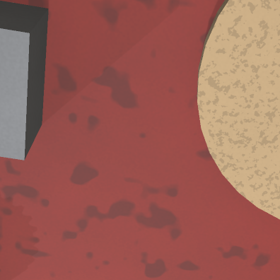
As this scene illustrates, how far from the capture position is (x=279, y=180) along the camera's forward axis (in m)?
0.152

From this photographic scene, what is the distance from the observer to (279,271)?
0.564ft

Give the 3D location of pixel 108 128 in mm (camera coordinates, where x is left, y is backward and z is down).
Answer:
(8, -153, -3)

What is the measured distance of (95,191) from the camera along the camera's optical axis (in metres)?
0.162

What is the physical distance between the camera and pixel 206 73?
0.456 ft

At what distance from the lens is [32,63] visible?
13.0 cm

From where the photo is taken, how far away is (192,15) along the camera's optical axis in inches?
5.37

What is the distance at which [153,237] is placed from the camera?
0.169 m

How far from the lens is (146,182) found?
16.0cm

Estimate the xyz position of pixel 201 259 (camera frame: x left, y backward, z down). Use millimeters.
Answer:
(-19, -172, 36)

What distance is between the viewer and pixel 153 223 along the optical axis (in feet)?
0.546
